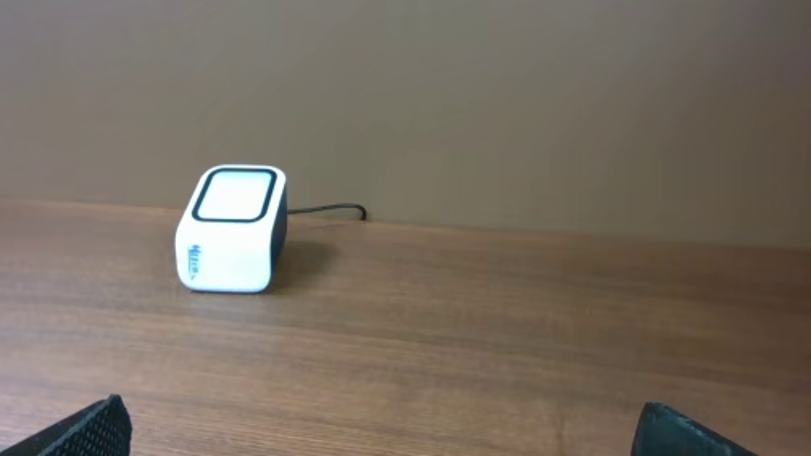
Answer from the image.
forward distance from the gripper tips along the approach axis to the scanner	36.8 cm.
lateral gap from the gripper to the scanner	Left: 14.0 cm.
